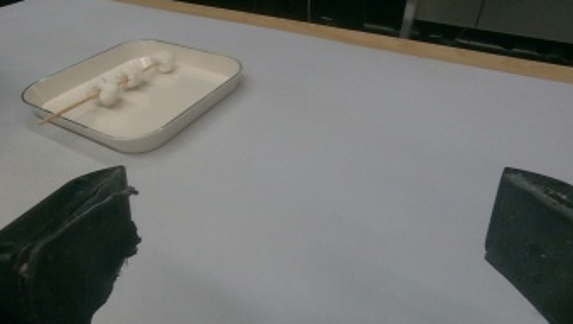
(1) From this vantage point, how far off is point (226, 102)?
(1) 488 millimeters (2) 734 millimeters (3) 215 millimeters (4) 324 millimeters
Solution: (4)
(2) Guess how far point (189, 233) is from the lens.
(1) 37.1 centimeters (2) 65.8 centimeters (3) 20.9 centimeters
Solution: (3)
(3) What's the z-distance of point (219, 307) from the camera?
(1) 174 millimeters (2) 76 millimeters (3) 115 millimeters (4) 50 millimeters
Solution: (1)
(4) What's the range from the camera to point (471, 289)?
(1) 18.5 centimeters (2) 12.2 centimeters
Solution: (1)
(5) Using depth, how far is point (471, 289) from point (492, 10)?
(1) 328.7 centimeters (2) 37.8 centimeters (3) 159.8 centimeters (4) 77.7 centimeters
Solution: (3)
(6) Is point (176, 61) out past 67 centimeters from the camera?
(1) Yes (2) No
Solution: (2)
